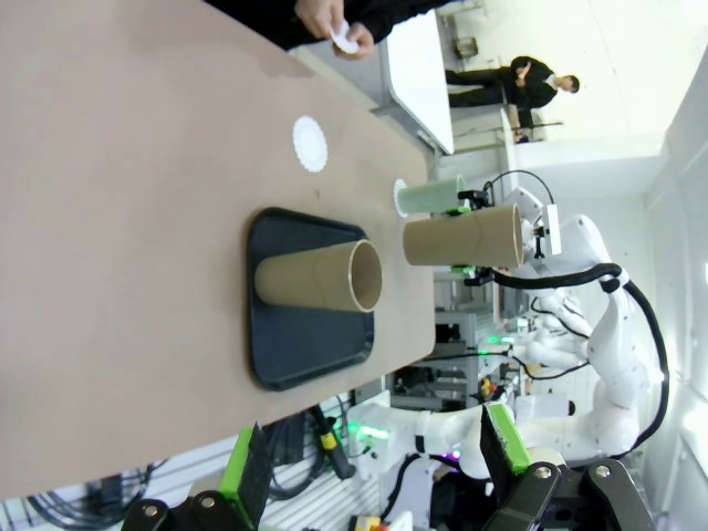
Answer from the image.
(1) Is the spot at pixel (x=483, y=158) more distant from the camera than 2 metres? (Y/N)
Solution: Y
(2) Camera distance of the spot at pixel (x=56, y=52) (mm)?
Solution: 273 millimetres from the camera.
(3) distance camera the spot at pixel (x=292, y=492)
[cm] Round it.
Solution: About 81 centimetres.
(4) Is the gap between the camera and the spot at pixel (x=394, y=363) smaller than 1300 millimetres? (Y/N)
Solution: Y
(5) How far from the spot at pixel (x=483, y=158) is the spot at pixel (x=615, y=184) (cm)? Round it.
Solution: Approximately 148 centimetres.
